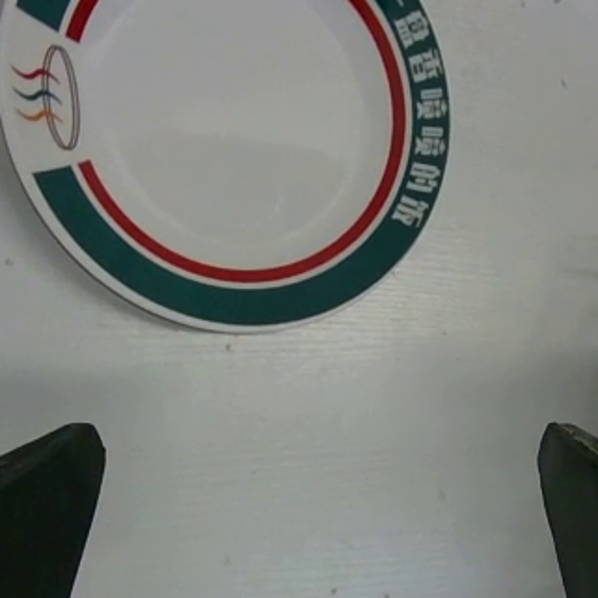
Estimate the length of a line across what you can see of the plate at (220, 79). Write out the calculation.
Real size ~ 19.3 cm
Opposite edges: (2, 117), (448, 117)
Size in the image = 448 - 2 = 446 px
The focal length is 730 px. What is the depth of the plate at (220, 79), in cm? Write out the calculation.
Depth = focal length * real size / size in the image = 730 * 19.3 / 446 = 31.6 cm
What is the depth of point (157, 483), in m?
0.328
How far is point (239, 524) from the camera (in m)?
0.345
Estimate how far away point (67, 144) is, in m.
0.289
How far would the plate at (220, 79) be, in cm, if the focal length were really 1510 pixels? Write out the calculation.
Depth = focal length * real size / size in the image = 1510 * 19.3 / 446 = 65.3 cm
